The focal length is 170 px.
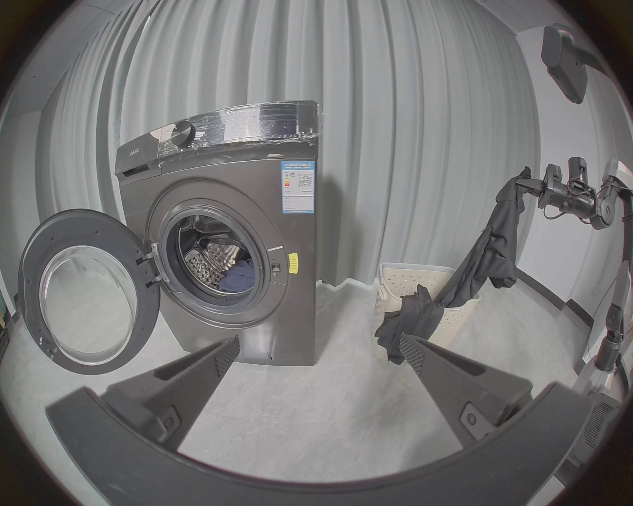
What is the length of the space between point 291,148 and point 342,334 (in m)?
0.786

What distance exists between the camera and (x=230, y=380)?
522 millimetres

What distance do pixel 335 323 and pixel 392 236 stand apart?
0.634m

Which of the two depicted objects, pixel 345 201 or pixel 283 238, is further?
pixel 345 201

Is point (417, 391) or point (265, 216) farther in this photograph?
point (417, 391)

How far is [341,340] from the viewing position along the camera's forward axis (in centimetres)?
74.2

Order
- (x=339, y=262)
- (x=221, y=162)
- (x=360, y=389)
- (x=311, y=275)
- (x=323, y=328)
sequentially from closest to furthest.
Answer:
(x=221, y=162) → (x=311, y=275) → (x=360, y=389) → (x=323, y=328) → (x=339, y=262)

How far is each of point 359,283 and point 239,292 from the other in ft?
2.794

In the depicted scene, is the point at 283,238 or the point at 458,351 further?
the point at 458,351

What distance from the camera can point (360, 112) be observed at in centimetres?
75.3

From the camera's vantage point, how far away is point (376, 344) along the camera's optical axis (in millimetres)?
645

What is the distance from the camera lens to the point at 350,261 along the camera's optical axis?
1153 mm

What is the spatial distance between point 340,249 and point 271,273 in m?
0.636

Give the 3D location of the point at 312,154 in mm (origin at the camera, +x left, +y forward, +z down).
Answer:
(8, 313, -197)

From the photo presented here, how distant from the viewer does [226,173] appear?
32.0cm

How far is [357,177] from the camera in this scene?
91.6 centimetres

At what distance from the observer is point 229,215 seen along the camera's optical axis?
37.0 centimetres

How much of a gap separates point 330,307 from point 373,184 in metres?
0.744

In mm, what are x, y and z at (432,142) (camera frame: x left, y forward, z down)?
(-680, 773, -643)

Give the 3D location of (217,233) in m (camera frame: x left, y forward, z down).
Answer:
(0.436, 0.687, -0.084)

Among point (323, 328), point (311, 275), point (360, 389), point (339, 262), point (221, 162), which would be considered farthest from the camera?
point (339, 262)

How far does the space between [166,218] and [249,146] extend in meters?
0.301

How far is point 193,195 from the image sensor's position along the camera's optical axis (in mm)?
347
